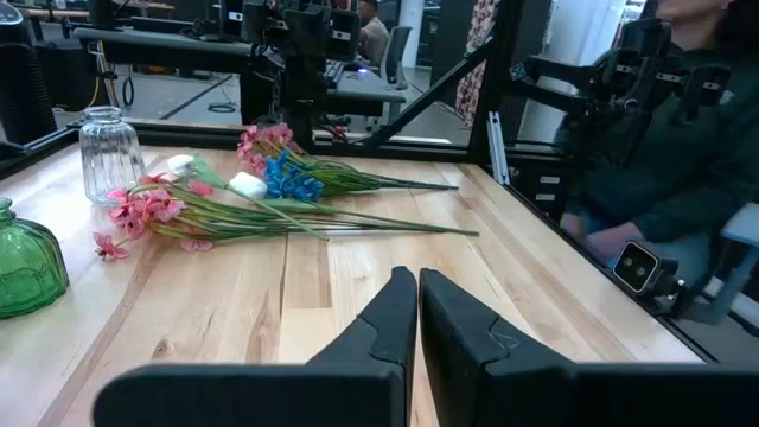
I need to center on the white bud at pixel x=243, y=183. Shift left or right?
left

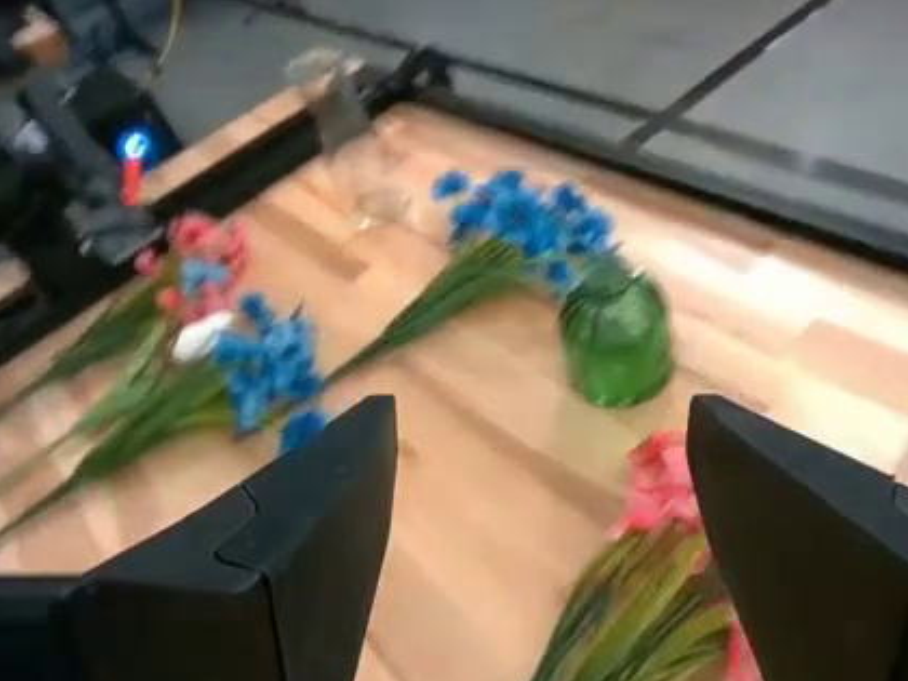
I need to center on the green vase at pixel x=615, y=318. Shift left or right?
right

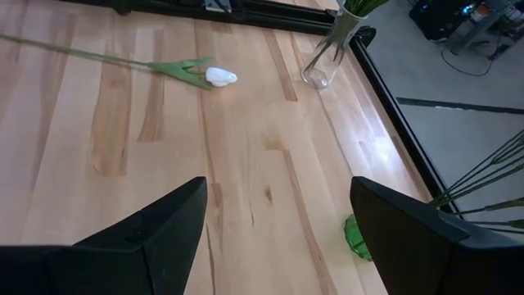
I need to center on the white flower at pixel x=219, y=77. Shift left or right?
left

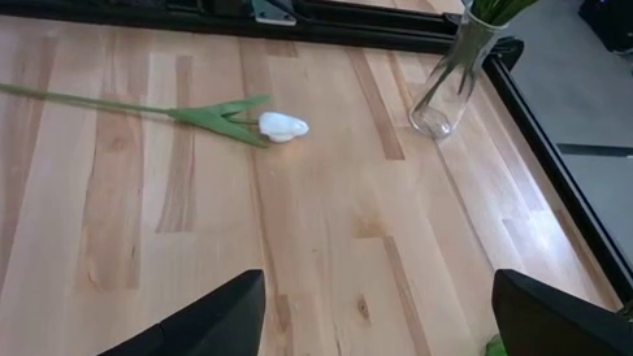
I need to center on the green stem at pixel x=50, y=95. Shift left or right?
left

